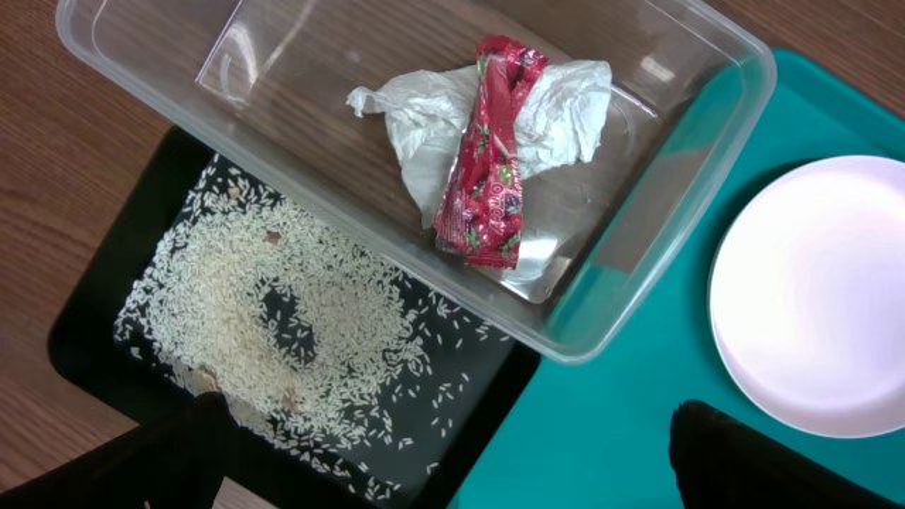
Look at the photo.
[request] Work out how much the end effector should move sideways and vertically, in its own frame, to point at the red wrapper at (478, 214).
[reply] right 1.4 centimetres, down 2.4 centimetres
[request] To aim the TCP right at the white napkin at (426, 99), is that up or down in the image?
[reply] up
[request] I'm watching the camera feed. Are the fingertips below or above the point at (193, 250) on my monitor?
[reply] below
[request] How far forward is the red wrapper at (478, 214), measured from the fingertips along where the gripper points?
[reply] 18.1 centimetres
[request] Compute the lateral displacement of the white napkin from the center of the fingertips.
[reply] left 1.6 centimetres
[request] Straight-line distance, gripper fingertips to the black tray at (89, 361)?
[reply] 32.5 centimetres
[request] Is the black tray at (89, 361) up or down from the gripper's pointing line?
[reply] down
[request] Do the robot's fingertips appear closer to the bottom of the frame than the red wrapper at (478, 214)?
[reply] yes
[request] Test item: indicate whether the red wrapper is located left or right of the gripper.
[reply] right
